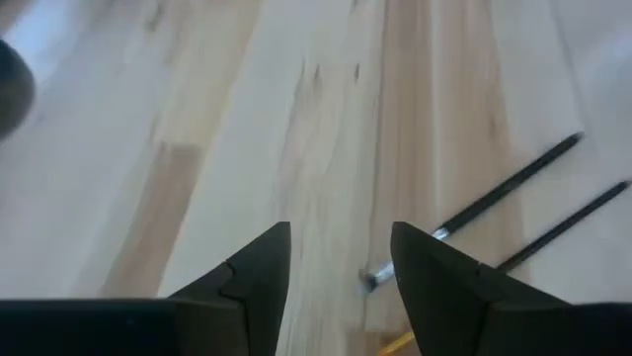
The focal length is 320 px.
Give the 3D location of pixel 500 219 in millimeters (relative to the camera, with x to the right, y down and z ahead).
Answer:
(94, 19, 163)

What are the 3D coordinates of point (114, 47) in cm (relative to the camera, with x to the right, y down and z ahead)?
(-15.2, -9.9, 23.6)

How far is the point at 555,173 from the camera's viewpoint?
17.4cm

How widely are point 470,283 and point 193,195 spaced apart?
151 millimetres

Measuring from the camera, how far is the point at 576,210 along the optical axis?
164 millimetres

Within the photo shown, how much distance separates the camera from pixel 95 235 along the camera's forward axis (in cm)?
16.8

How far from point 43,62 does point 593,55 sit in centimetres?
38.6

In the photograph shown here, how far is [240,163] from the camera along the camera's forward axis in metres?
0.18

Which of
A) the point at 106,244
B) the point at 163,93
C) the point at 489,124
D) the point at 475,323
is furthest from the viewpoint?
the point at 163,93

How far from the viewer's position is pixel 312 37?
0.762 feet

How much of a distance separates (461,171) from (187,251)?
0.501ft

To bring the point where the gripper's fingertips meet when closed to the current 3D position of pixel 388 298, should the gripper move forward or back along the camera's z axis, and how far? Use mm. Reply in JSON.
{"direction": "forward", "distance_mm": 38}

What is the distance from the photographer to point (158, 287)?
154 millimetres

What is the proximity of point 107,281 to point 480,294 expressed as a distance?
16.8 centimetres

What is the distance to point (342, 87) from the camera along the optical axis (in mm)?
209

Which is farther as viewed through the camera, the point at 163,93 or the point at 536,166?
the point at 163,93

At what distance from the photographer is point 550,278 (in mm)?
149

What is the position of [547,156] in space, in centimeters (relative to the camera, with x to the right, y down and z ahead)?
(13.0, -1.4, 17.9)

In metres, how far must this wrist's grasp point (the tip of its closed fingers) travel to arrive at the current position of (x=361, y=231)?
0.06

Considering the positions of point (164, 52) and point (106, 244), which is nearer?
point (106, 244)

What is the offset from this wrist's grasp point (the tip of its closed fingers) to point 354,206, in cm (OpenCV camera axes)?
(0.9, -0.6, 6.0)

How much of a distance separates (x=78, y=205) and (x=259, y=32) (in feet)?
0.54

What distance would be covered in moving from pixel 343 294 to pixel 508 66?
0.603ft

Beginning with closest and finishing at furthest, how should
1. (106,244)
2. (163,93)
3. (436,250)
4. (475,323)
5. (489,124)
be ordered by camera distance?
(475,323) < (436,250) < (106,244) < (489,124) < (163,93)

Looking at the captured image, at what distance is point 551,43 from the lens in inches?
8.67

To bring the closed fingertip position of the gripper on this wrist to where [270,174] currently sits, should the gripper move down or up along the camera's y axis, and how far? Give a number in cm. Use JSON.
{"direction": "up", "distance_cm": 2.3}

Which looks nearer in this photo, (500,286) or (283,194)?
(500,286)
